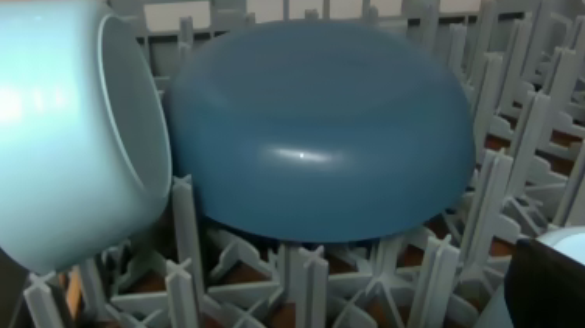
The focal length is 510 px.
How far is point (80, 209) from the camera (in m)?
0.176
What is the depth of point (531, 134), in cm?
31.2
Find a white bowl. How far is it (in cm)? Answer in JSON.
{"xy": [53, 109], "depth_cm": 16.5}
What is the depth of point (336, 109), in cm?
26.1
